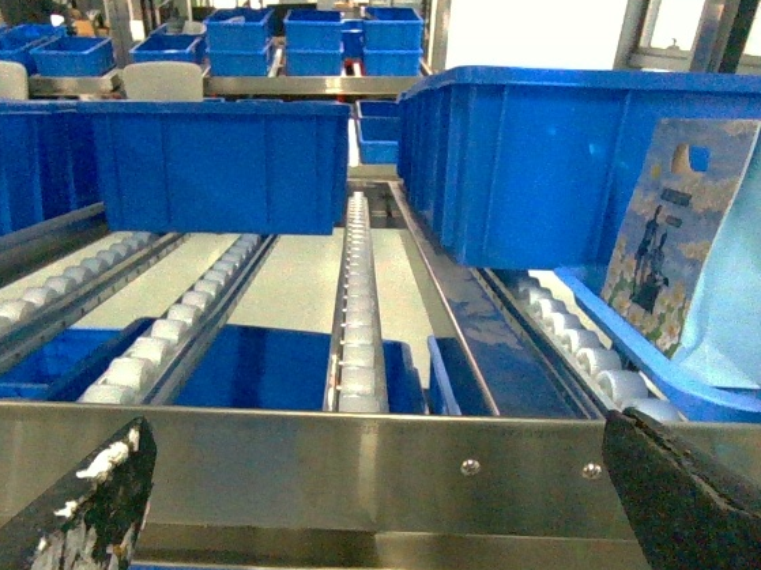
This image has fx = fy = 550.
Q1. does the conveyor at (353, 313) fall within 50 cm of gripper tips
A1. yes

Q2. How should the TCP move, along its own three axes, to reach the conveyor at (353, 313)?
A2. right by 0.5 cm, down by 17.2 cm, forward by 32.4 cm

